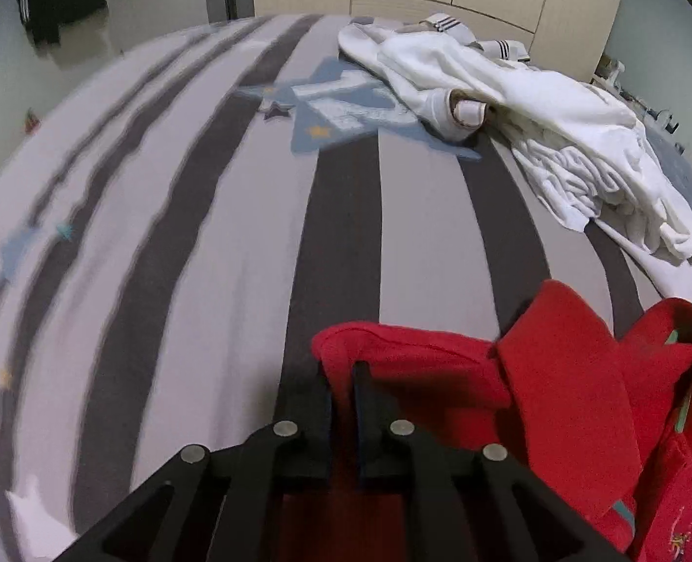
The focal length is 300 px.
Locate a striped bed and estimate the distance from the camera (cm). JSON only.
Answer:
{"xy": [204, 263], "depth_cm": 13.7}

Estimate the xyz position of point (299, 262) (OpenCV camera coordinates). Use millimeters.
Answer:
(-22, -9, 142)

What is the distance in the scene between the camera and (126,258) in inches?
5.30

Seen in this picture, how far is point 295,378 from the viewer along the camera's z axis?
0.113 m

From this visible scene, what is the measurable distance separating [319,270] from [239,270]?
39mm

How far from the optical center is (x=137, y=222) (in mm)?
147

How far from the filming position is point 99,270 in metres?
0.129

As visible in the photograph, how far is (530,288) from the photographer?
0.145m

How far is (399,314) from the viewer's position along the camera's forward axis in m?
0.132

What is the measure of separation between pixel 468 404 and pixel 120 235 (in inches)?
8.15

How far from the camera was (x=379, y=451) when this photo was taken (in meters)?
0.068

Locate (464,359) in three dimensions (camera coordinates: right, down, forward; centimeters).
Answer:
(5.0, 3.3, 11.5)

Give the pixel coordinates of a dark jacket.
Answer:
(58, 5)

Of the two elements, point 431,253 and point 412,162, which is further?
point 412,162

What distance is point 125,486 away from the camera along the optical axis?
0.077 meters

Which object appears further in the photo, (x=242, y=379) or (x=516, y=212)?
(x=516, y=212)

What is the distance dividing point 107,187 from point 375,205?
0.199 metres

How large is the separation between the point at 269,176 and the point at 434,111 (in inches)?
5.52

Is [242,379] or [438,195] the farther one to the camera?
[438,195]
